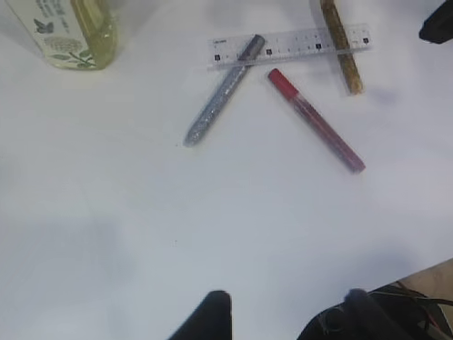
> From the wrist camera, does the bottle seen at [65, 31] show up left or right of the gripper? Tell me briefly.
Left.
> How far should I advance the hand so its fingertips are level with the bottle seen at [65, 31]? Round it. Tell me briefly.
Estimated 11 in.
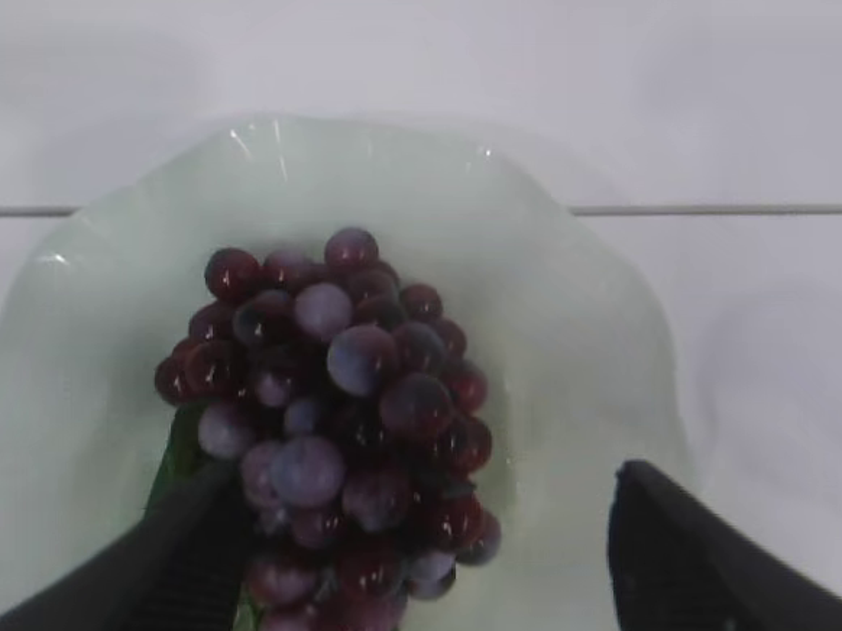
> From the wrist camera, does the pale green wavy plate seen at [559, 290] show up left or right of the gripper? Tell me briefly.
Right.
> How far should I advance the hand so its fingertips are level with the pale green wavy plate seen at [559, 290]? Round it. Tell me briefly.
Estimated 5 in.
